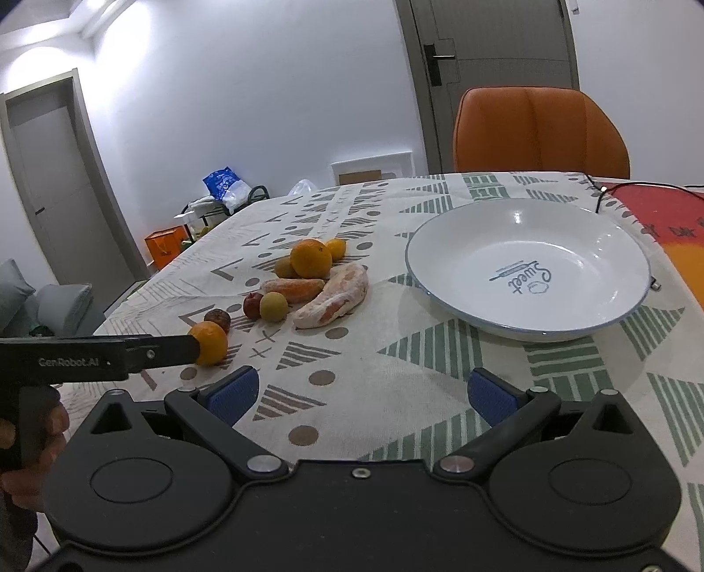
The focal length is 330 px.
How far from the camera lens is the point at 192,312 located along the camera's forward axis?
1.107ft

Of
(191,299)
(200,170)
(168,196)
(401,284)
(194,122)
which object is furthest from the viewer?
(168,196)

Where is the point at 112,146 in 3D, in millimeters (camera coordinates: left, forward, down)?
(2069, 1944, -1192)

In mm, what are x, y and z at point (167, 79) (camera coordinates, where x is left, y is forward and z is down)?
(1328, 1607, -1439)

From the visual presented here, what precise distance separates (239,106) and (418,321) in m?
2.00

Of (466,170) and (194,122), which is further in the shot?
(194,122)

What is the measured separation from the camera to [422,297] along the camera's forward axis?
0.27 meters

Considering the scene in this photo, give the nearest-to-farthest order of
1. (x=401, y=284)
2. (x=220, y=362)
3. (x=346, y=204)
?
(x=220, y=362) < (x=401, y=284) < (x=346, y=204)

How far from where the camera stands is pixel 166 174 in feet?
6.75

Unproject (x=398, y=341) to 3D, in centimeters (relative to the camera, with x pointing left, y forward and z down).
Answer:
(-2.7, 23.6, 3.7)

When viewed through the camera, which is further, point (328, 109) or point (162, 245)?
point (162, 245)

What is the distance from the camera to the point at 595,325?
0.15 meters

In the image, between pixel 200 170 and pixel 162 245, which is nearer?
pixel 200 170

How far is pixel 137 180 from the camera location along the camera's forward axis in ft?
7.00

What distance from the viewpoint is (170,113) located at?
1.76 meters

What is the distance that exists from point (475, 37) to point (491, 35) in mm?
82

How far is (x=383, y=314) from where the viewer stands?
266mm

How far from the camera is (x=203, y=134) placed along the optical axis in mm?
1825

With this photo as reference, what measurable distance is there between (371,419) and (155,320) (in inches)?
11.83

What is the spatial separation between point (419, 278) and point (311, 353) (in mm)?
98

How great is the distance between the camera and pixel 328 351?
24.3cm

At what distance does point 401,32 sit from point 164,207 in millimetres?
2120

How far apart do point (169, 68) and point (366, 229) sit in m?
2.25
